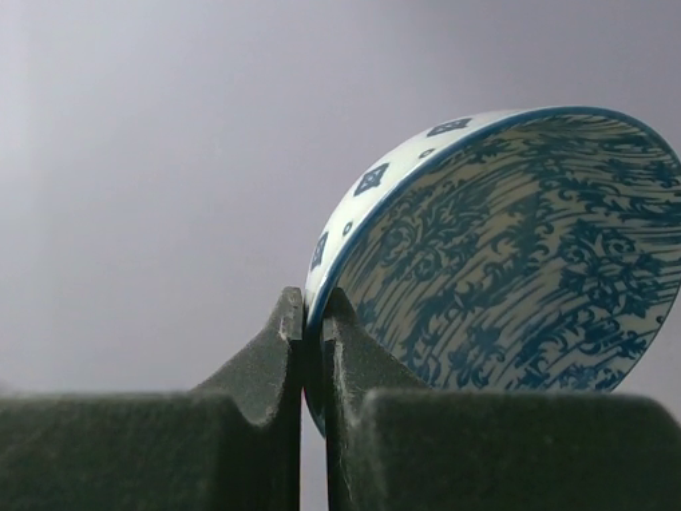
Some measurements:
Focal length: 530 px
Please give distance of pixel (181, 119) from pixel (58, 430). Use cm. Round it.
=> 55
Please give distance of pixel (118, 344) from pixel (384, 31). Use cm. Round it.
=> 47
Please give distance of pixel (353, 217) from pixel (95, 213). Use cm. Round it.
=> 56
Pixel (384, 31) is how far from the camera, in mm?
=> 463
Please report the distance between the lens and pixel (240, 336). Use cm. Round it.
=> 58
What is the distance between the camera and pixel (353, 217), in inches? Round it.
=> 5
